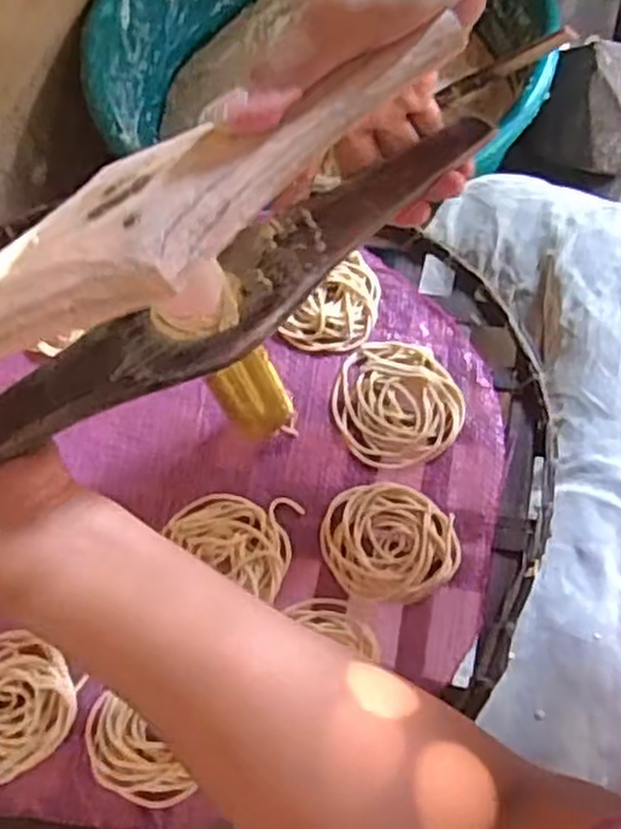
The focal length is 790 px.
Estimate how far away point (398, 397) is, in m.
0.431
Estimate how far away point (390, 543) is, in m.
0.396
